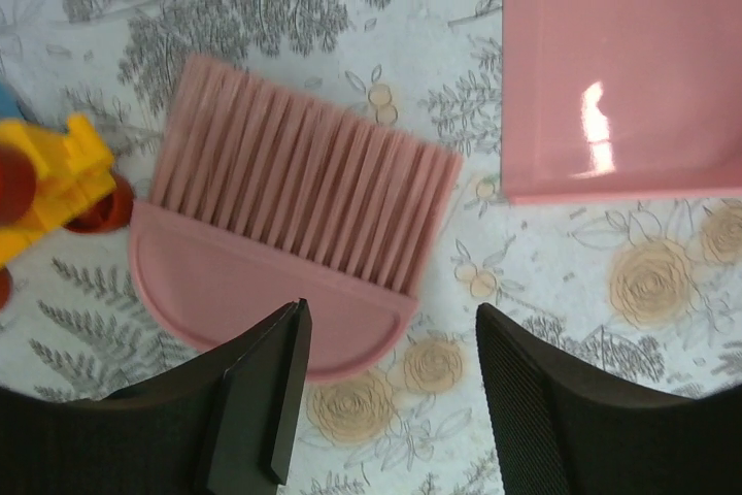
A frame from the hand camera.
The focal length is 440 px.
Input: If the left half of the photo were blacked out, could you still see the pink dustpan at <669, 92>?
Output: Yes.
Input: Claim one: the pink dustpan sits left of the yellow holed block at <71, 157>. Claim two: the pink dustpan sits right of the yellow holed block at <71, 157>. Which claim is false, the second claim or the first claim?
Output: The first claim.
